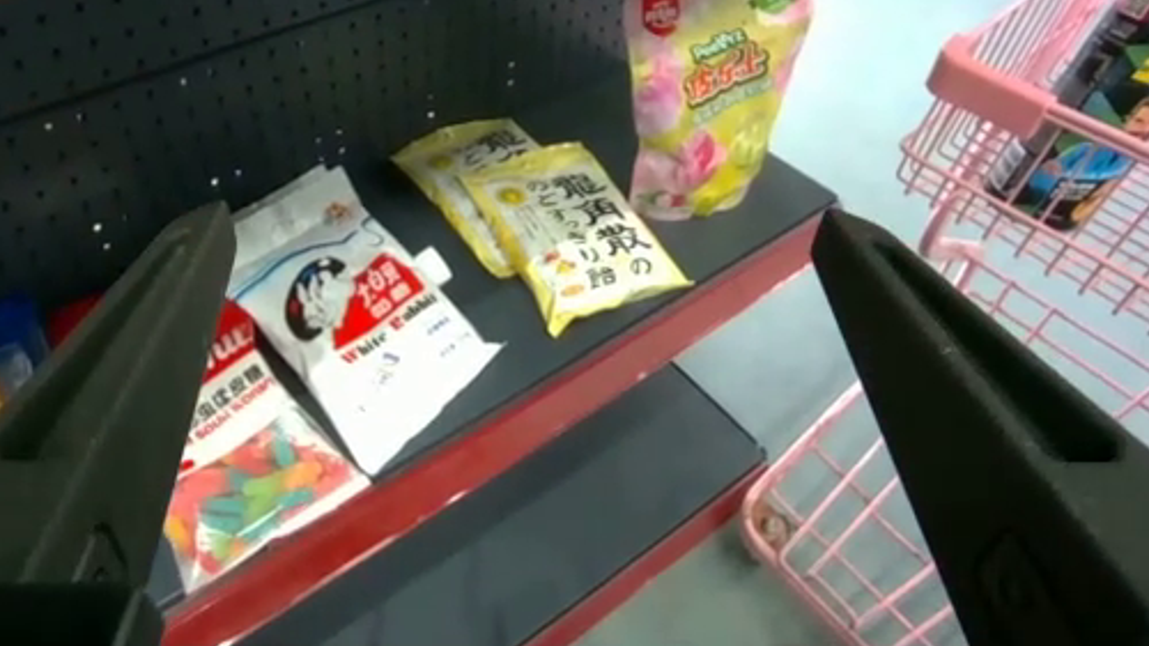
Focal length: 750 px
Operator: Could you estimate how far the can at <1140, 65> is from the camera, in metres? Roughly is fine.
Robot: 0.45m
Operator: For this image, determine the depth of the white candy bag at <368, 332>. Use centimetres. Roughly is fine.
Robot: 52cm
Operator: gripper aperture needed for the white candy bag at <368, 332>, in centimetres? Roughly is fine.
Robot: 12cm
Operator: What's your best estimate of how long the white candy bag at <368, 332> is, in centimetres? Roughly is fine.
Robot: 21cm
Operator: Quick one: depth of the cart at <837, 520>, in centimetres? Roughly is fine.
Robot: 95cm
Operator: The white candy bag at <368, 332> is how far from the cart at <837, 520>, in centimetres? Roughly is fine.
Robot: 74cm
